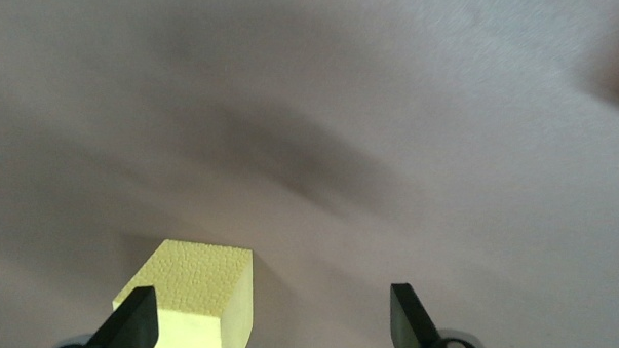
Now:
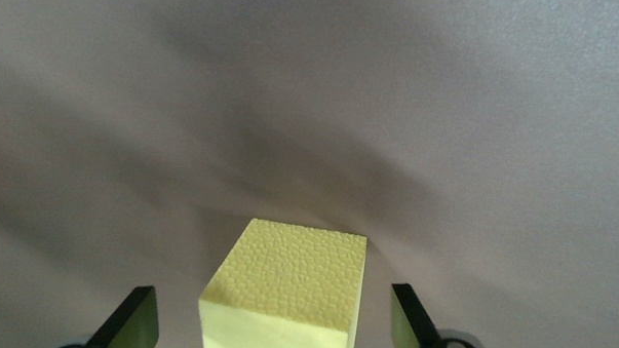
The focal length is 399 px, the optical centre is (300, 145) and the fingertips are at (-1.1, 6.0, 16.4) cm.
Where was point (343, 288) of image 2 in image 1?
[223, 288]
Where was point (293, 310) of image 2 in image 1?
[183, 305]
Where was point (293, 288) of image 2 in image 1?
[186, 290]
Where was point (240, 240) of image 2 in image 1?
[152, 257]
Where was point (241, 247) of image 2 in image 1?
[152, 262]
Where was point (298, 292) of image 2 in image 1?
[189, 292]
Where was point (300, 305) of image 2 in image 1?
[189, 301]
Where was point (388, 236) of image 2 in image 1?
[269, 249]
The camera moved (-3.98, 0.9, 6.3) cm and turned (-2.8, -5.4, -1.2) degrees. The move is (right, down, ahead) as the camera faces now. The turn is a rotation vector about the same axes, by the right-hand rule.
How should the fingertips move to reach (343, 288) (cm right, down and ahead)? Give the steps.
Match in image 1: (223, 288)
Lens distortion: small
Corrected for the turn = (223, 288) rotated by (2.8, 5.4, 1.2) degrees = (260, 263)
Disparity in x = 260 - 343 = -83 px
Pixels from centre = 260 - 300 = -40 px
Depth = (focal length * move right - pixels from centre * move ahead) / disparity = (399 * (-3.98) - (-40) * 6.3) / (-83) = (-1588.02 - (-252)) / (-83) = -1336.02 / (-83) = 16.1 cm
Right of the camera = (x - centre x) * depth / focal length = (343 - 300) * 16.1 / 399 = 1.7 cm
Down from the camera = (y - centre y) * depth / focal length = (288 - 145) * 16.1 / 399 = 5.8 cm
From the fingertips = (right, down, depth) - fingertips = (1.7, 5.8, 16.1) - (-1.1, 6.0, 16.4) = (2.8, -0.2, -0.3) cm
Is that point where the fingertips would close? maybe
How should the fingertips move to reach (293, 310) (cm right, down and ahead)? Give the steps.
Match in image 1: (183, 305)
Lens distortion: small
Corrected for the turn = (183, 305) rotated by (2.8, 5.4, 1.2) degrees = (222, 277)
Disparity in x = 222 - 293 = -71 px
Pixels from centre = 222 - 300 = -78 px
Depth = (focal length * move right - pixels from centre * move ahead) / disparity = (399 * (-3.98) - (-78) * 6.3) / (-71) = (-1588.02 - (-491.4)) / (-71) = -1096.62 / (-71) = 15.4 cm
Right of the camera = (x - centre x) * depth / focal length = (293 - 300) * 15.4 / 399 = -0.3 cm
Down from the camera = (y - centre y) * depth / focal length = (310 - 145) * 15.4 / 399 = 6.4 cm
From the fingertips = (right, down, depth) - fingertips = (-0.3, 6.4, 15.4) - (-1.1, 6.0, 16.4) = (0.8, 0.4, -1.0) cm
Is that point where the fingertips would close? yes
